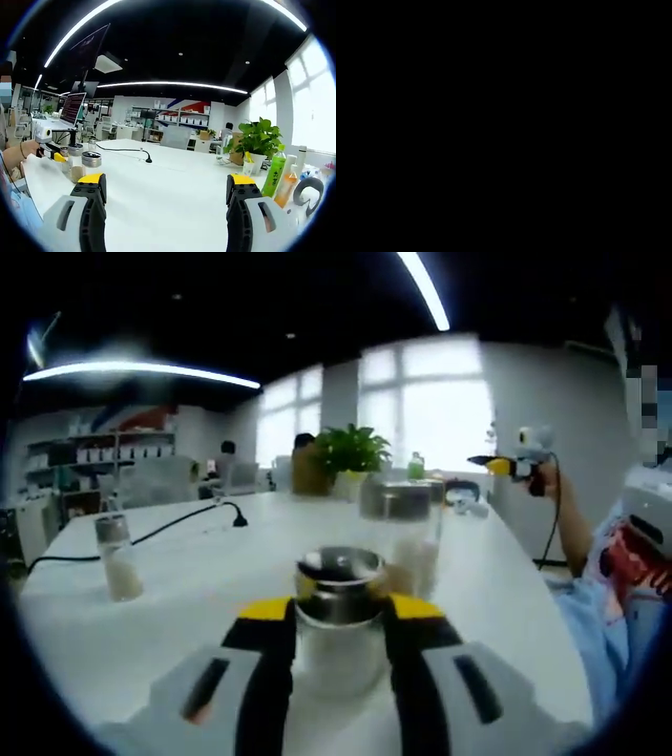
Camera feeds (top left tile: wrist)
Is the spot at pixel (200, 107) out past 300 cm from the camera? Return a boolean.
True
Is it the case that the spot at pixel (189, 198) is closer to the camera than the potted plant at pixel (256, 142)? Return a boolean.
True
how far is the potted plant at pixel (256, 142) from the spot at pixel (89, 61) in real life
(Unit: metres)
About 1.098 m.
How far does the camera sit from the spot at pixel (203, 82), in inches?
About 142.6 in.
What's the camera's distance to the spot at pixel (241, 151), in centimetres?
About 57.7 cm.
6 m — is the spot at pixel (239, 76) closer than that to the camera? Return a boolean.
True
